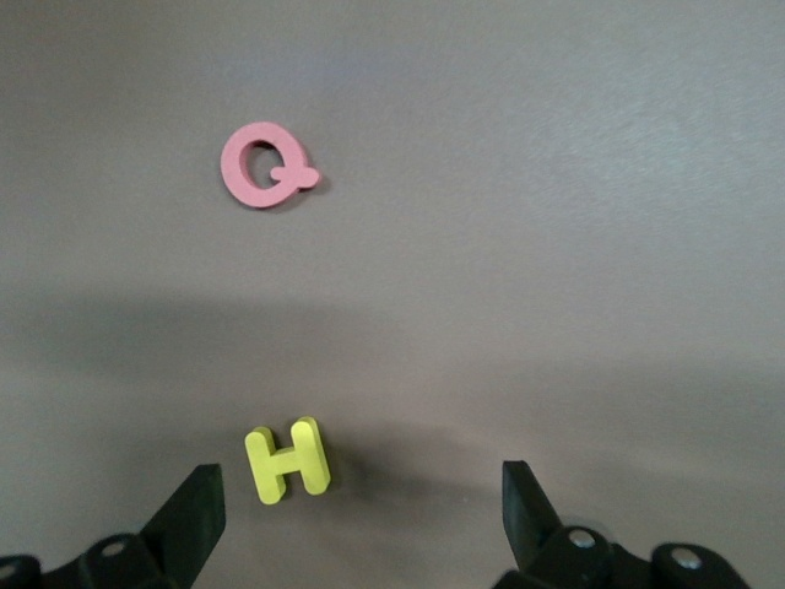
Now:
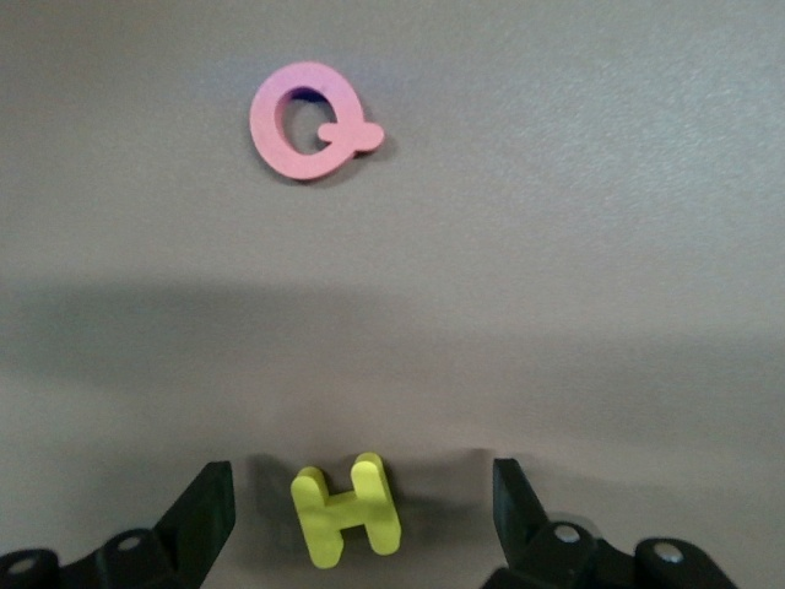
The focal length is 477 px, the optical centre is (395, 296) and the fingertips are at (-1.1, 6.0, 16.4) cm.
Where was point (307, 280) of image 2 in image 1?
[263, 285]
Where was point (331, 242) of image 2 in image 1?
[282, 255]
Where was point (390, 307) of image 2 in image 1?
[333, 312]
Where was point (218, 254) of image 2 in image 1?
[195, 264]
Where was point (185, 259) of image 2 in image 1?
[170, 267]
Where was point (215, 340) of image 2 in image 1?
[192, 333]
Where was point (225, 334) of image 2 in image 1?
[200, 329]
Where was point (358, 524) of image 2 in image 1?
[296, 470]
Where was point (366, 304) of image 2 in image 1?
[312, 309]
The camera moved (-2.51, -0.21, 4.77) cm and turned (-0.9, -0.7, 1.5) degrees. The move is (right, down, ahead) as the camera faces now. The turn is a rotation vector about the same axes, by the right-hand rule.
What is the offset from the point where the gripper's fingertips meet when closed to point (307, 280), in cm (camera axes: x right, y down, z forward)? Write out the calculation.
Same point in image 1: (263, 285)
Lens distortion: small
Without the rotation = (263, 285) rotated by (0.9, 0.7, -1.5) degrees = (269, 281)
Parallax in x = 269 - 307 = -38 px
Pixels from centre = 269 - 395 = -126 px
Depth = (focal length * move right - pixels from centre * move ahead) / parallax = (477 * (-2.51) - (-126) * 4.77) / (-38) = (-1197.27 - (-601.02)) / (-38) = -596.25 / (-38) = 15.7 cm
Right of the camera = (x - centre x) * depth / focal length = (307 - 395) * 15.7 / 477 = -2.9 cm
Down from the camera = (y - centre y) * depth / focal length = (280 - 296) * 15.7 / 477 = -0.5 cm
Offset = (right, down, depth) - fingertips = (-2.9, -0.5, 15.7) - (-1.1, 6.0, 16.4) = (-1.8, -6.5, -0.7) cm
If I closed now, would that point be between the fingertips? no
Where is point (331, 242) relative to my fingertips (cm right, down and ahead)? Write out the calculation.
Same point in image 1: (282, 255)
Lens distortion: small
Without the rotation = (282, 255) rotated by (0.9, 0.7, -1.5) degrees = (287, 250)
Parallax in x = 287 - 331 = -44 px
Pixels from centre = 287 - 395 = -108 px
Depth = (focal length * move right - pixels from centre * move ahead) / parallax = (477 * (-2.51) - (-108) * 4.77) / (-44) = (-1197.27 - (-515.16)) / (-44) = -682.11 / (-44) = 15.5 cm
Right of the camera = (x - centre x) * depth / focal length = (331 - 395) * 15.5 / 477 = -2.1 cm
Down from the camera = (y - centre y) * depth / focal length = (242 - 296) * 15.5 / 477 = -1.8 cm
Offset = (right, down, depth) - fingertips = (-2.1, -1.8, 15.5) - (-1.1, 6.0, 16.4) = (-1.0, -7.8, -0.9) cm
If I closed now, would that point be between the fingertips? no
